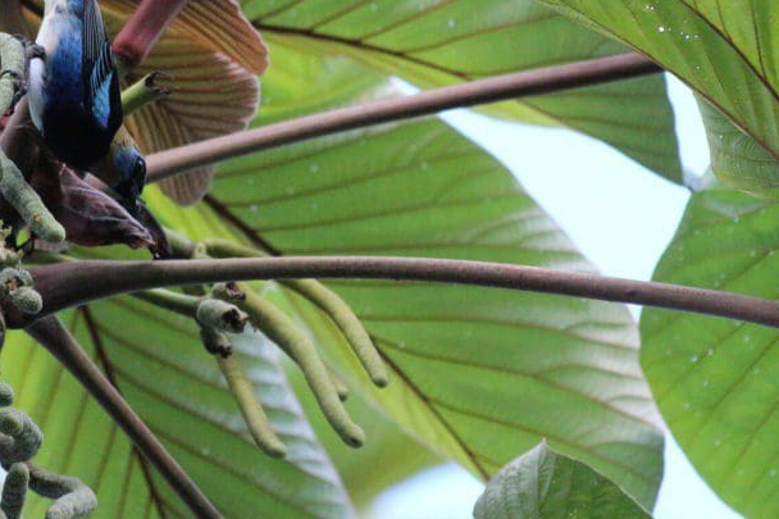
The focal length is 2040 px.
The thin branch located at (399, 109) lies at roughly 86.5 centimetres from the camera.
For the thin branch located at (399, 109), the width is 0.9 centimetres.
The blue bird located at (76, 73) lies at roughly 75.5 centimetres from the camera.
